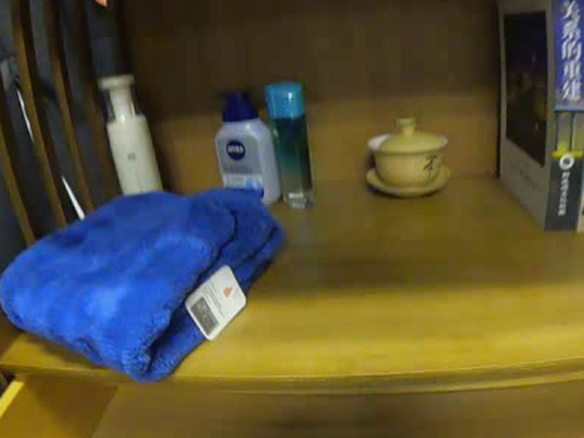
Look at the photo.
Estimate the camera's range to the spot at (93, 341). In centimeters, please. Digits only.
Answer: 26.2
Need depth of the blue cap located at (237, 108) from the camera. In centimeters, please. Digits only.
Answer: 49.5
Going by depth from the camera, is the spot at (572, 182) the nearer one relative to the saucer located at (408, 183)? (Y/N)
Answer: Y
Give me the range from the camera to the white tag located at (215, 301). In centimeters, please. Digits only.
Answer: 31.6
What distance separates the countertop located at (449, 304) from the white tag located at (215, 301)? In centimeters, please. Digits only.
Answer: 15.6
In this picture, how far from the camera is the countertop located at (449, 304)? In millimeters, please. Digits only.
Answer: 308
